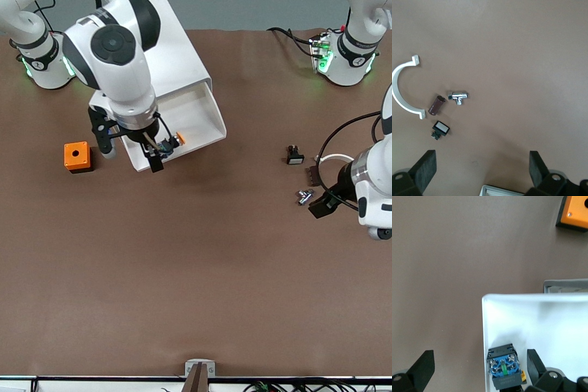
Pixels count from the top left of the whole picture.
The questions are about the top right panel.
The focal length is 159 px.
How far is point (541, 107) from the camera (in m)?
0.50
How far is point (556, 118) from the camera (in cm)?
50.9
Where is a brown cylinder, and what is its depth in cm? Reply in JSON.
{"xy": [436, 105], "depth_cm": 48.9}
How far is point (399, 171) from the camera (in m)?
0.62
